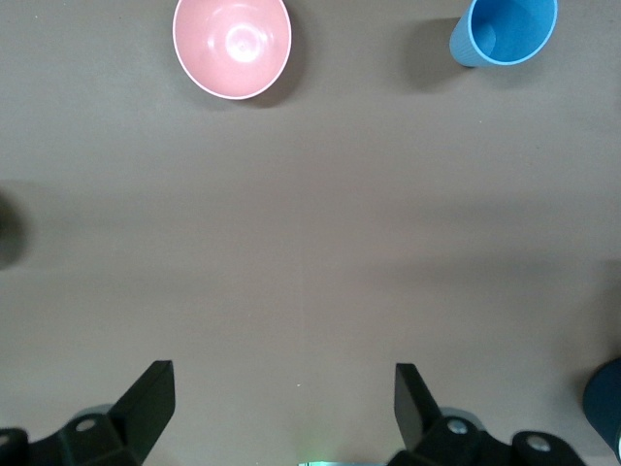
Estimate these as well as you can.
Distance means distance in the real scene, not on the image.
**Question:** How far from the spot at pixel column 293, row 41 is the spot at pixel column 332, row 248?
**Answer:** 10.9 inches

**Question:** Depth of the spot at pixel column 152, row 288 from the viewer?
**Answer:** 22.7 inches

**Question:** If I'm looking through this camera, how far away is the spot at pixel column 48, row 234?
**Answer:** 22.0 inches

**Question:** Depth estimate for the spot at pixel column 293, row 41, please.
**Answer:** 18.5 inches

**Question:** Along the viewing direction, how far away is the spot at pixel column 489, row 334?
**Answer:** 22.4 inches

